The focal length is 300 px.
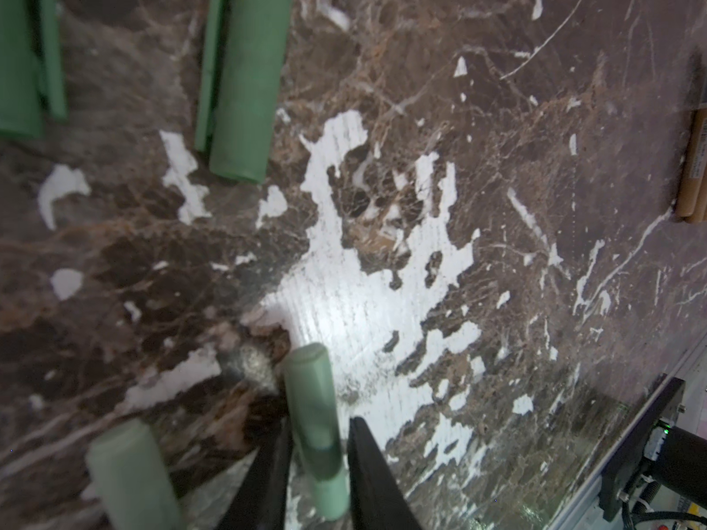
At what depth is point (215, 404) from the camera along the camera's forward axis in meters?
0.084

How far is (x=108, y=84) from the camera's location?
5.7 cm

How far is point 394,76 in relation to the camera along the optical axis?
0.099 m

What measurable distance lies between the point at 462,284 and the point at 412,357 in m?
0.039

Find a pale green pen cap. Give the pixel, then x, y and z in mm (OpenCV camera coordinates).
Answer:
(312,389), at (-13, 34, 86)

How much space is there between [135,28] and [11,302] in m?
0.061

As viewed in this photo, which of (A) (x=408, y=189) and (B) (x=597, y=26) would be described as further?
(B) (x=597, y=26)

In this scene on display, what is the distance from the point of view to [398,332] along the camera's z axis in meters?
0.124

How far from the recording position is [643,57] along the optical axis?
0.656 feet

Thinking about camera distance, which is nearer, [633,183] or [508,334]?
[508,334]

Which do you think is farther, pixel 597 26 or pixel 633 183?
pixel 633 183

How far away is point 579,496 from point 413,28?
40.2 cm

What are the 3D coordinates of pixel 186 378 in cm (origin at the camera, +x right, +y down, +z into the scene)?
(-4.7, 3.0, 7.8)

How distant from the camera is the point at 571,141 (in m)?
0.172

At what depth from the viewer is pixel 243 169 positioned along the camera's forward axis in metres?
0.067

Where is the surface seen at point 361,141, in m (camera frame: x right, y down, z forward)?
(0.002, -0.037, 0.097)

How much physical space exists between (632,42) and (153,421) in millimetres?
286

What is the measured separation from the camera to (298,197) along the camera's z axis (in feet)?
0.287
